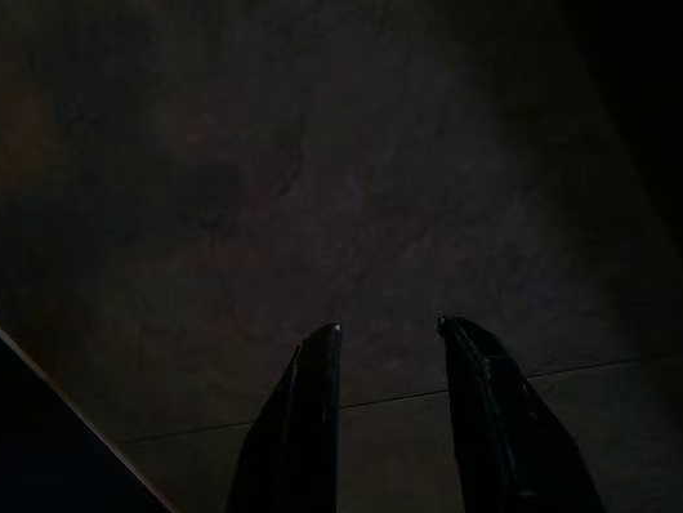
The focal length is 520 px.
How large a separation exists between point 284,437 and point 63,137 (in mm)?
329

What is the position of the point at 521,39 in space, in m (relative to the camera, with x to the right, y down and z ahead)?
(0.072, -0.087, 0.208)

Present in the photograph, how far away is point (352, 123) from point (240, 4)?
0.08m

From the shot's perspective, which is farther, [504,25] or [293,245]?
[293,245]

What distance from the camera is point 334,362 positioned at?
92 millimetres

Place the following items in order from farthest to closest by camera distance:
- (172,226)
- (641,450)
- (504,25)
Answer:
(172,226), (641,450), (504,25)

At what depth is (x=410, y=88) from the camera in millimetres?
237

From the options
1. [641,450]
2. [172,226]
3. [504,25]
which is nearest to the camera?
[504,25]

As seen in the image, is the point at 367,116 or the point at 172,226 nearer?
the point at 367,116

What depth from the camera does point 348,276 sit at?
0.946ft

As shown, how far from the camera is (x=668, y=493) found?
270 mm

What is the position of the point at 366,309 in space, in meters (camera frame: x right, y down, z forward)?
(0.014, 0.030, 0.291)

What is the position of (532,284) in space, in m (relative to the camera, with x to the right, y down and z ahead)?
(0.091, 0.013, 0.246)

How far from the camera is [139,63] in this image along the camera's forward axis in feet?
0.98

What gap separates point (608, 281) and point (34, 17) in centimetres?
34.6

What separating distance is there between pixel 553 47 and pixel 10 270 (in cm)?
41.5

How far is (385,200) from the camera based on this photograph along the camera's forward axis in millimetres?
263

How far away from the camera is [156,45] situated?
0.29 metres

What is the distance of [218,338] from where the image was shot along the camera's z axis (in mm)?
351

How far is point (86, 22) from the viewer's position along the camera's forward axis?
11.87 inches

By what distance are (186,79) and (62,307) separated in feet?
0.73

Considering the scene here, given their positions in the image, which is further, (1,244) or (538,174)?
(1,244)

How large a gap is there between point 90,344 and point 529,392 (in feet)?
1.33
